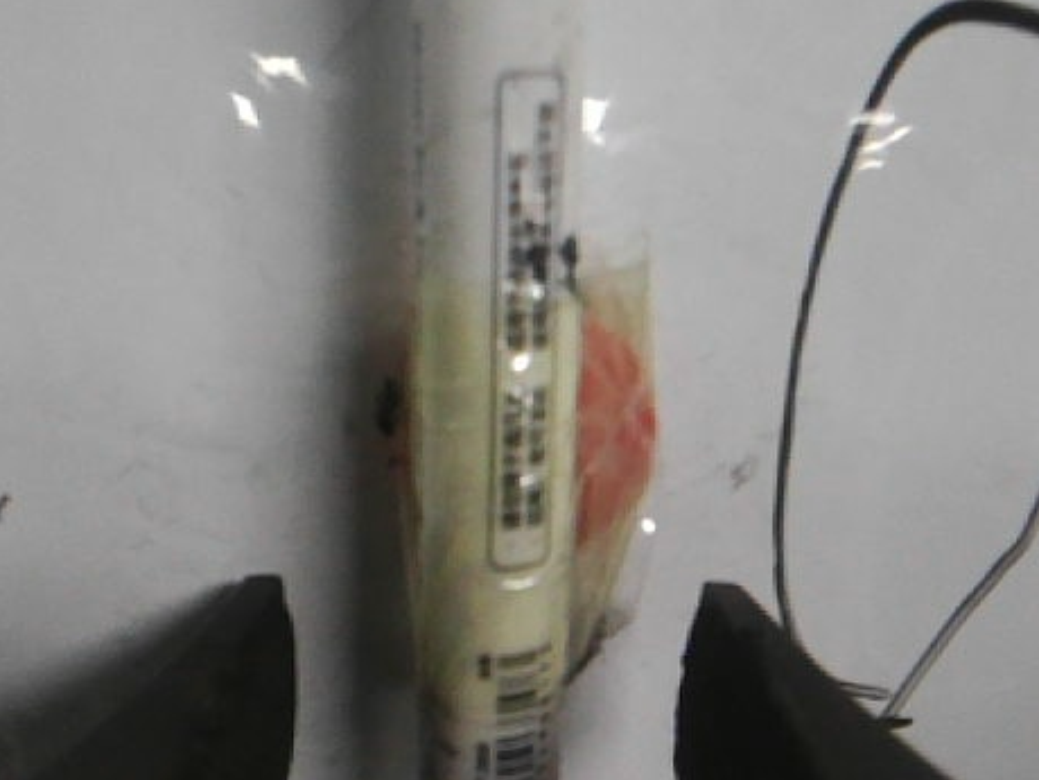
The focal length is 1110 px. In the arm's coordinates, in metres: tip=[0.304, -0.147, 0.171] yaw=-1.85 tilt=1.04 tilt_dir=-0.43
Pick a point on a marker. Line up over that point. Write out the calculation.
Marker: at (498, 457)
Spot straight below the gripper: (494, 658)
Offset right in the image ≈ -0.008 m
Offset up in the image ≈ 0.006 m
Image right, in the arm's axes = (cos(yaw), sin(yaw)) = (cos(-1.85), sin(-1.85)) = (-0.276, -0.961)
Image up, in the arm's axes = (-sin(yaw), cos(yaw)) = (0.961, -0.276)
Move = offset right × image right + offset up × image up = -0.008 × (-0.276, -0.961) + 0.006 × (0.961, -0.276) = (0.008, 0.006) m
Target = tip + move = (0.304, -0.147) + (0.008, 0.006) = (0.312, -0.141) m
Length of the move = √(0.008² + 0.006²) = 0.010 m
Lined up to begin with (within 0.02 m)? 0.010 < 0.02, so yes
